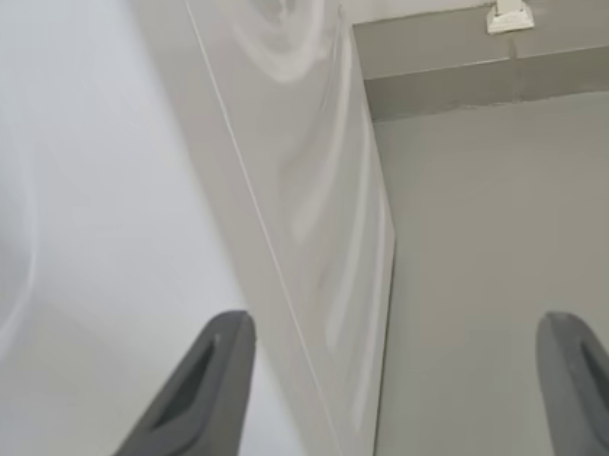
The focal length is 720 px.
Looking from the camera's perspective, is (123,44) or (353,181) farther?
(353,181)

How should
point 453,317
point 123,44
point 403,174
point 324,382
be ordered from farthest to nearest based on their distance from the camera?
point 403,174, point 453,317, point 324,382, point 123,44

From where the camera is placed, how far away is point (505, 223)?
2.602ft

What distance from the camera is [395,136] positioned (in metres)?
1.016

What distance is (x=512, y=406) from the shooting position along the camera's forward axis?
23.60 inches

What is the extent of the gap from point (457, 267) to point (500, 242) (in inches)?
2.34

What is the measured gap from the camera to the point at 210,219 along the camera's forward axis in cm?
31.8

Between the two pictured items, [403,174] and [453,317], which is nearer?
[453,317]

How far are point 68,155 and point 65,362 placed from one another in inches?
5.37

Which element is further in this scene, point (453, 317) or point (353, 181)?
point (453, 317)

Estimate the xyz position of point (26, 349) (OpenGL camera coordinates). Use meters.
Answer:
(-0.145, -0.064, -0.391)

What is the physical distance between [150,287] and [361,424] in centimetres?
25.9

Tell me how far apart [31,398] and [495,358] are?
0.399m

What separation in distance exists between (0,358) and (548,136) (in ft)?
2.399

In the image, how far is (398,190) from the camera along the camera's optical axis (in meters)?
0.900

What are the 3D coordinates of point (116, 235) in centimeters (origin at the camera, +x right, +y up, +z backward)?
(-8.3, -0.3, -33.0)

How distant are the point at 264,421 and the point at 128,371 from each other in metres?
0.077

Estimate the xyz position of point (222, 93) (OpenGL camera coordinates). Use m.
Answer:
(-0.037, 0.062, -0.334)

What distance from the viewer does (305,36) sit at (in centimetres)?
49.1

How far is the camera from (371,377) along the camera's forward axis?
0.608 metres

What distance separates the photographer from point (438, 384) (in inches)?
25.19

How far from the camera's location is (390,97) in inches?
39.85

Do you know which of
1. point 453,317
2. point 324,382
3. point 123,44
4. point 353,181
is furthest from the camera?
point 453,317
